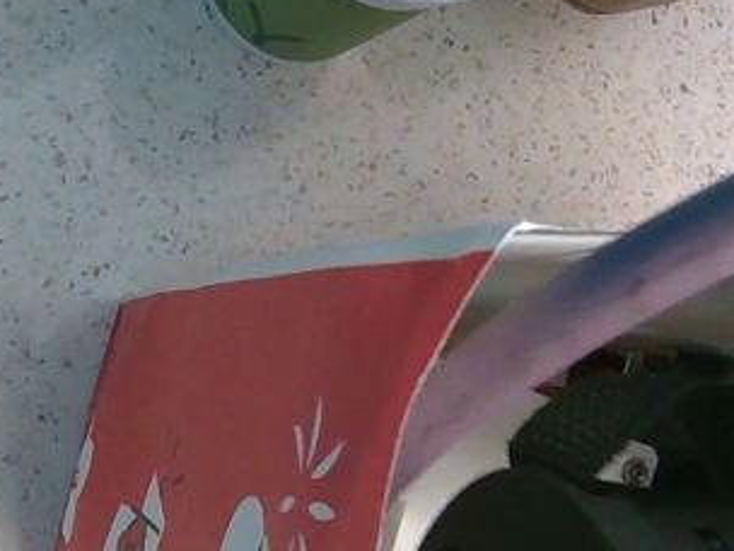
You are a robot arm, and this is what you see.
The point at (703, 66) or the point at (556, 525): which one is nearer the camera?
Answer:
The point at (556, 525).
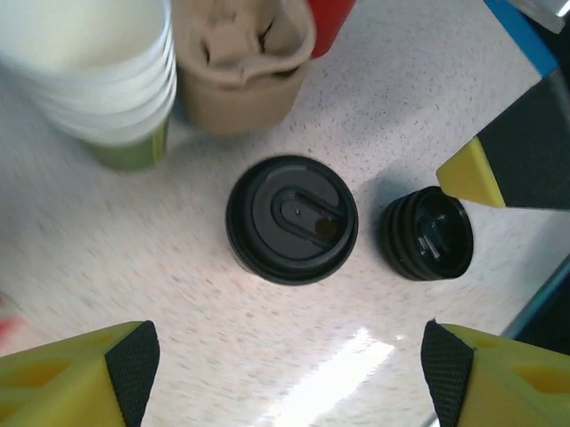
The point at (233, 17) or the point at (522, 259): which one is nearer the camera?
Answer:
The point at (233, 17).
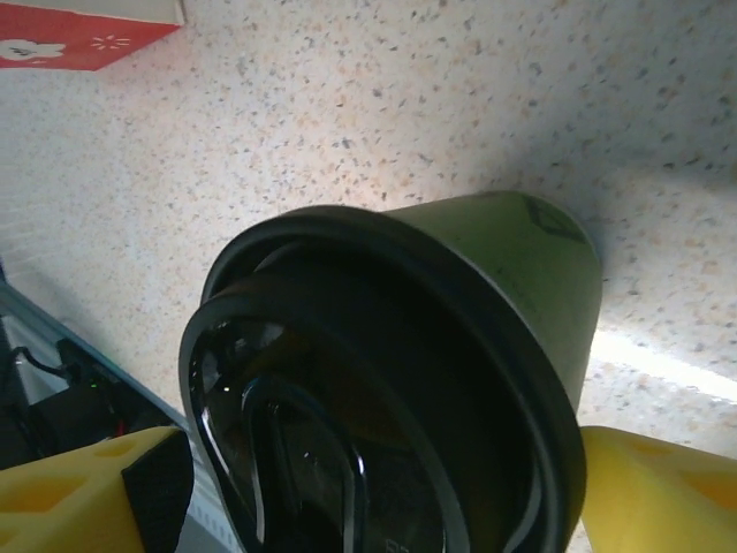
The point at (615, 341) or the point at (499, 339): which one is nearer the camera?
Answer:
The point at (499, 339).
